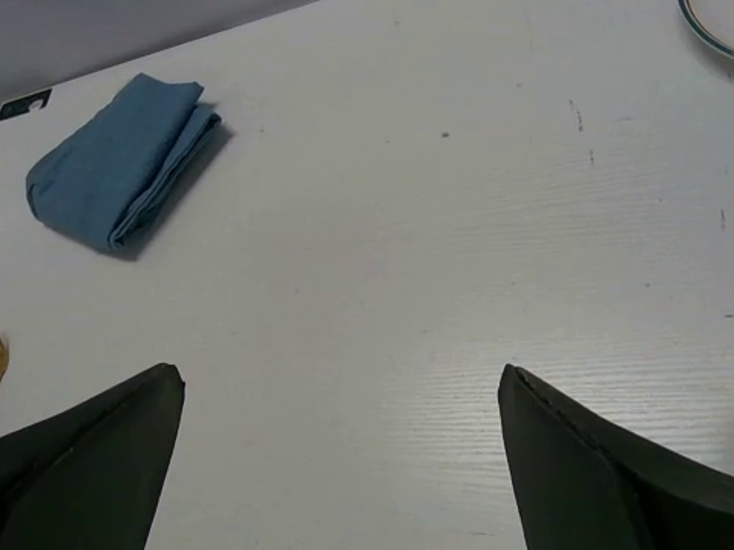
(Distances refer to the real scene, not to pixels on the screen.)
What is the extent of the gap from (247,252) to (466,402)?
260 millimetres

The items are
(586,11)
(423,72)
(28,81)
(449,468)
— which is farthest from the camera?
(28,81)

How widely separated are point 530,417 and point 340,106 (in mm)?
515

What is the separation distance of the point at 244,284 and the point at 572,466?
47.9 centimetres

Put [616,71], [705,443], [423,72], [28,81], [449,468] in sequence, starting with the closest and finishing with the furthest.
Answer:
[705,443] → [449,468] → [616,71] → [423,72] → [28,81]

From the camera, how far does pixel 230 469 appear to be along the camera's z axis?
18.83 inches

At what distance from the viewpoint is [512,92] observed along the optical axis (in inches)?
20.38

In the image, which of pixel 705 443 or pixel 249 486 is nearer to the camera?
pixel 705 443

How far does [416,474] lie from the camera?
0.413 meters

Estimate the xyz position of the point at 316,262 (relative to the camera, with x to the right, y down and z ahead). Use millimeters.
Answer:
(-44, -10, 528)

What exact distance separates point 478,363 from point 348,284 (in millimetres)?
134

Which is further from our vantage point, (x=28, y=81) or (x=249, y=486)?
(x=28, y=81)

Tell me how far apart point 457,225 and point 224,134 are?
30.5 cm

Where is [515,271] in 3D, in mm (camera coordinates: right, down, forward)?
(110, -2, 446)

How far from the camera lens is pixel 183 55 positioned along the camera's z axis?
29.58 inches

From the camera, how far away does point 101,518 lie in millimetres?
102

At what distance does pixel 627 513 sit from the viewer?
0.254ft

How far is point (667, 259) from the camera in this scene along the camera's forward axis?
1.329 ft

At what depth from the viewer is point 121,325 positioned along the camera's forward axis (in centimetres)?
59.9

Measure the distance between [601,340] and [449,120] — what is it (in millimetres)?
239

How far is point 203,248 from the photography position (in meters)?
0.593

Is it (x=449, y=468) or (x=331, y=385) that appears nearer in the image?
(x=449, y=468)

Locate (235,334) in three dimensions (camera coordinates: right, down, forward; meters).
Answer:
(-0.118, 0.054, 0.533)
